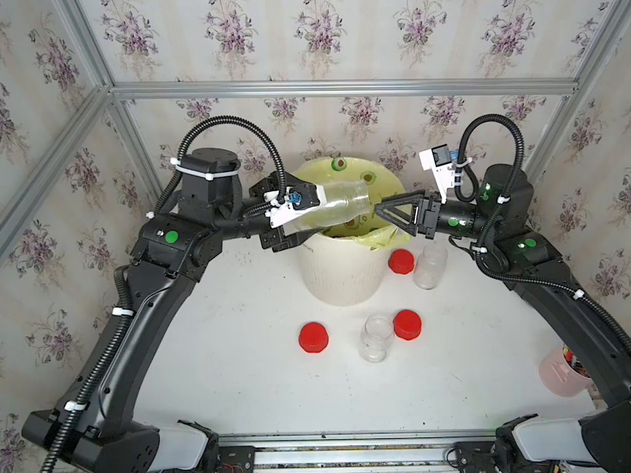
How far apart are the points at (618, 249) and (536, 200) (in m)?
0.358
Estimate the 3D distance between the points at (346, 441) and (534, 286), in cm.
51.7
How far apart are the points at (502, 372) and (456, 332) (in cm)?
13.1
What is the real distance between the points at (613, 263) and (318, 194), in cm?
80.4
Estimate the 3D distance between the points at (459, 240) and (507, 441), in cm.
37.5
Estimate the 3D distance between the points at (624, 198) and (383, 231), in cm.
58.9
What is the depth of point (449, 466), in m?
0.750
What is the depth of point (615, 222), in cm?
89.4
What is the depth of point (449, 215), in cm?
60.1
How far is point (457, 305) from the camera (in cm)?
98.1
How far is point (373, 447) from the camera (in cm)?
78.2
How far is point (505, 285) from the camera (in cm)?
56.1
